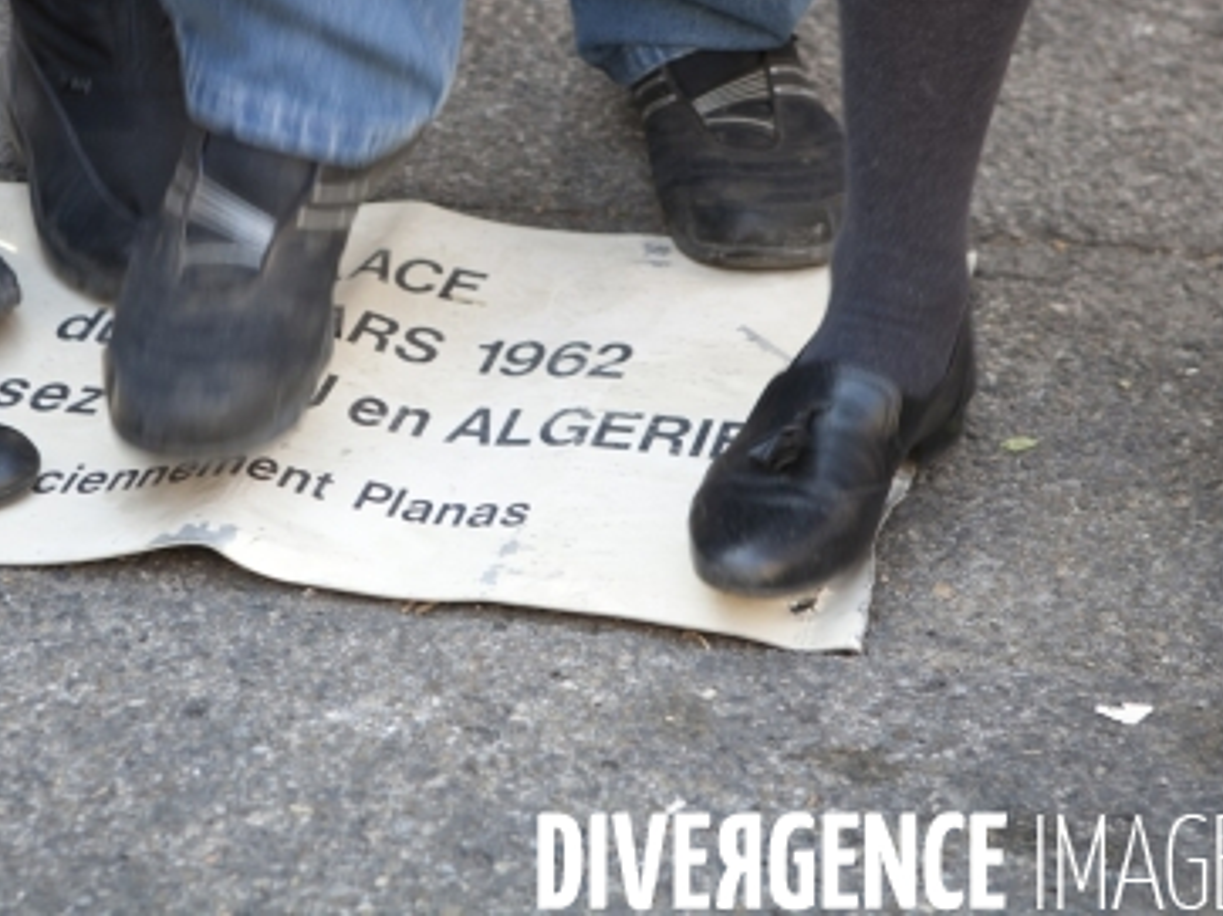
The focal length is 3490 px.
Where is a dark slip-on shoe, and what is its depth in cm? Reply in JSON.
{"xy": [819, 474], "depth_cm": 176.9}
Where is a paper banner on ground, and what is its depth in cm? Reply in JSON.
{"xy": [407, 427], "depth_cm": 192.0}
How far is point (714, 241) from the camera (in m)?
2.071
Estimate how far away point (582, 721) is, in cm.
169.4
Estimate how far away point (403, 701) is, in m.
1.708
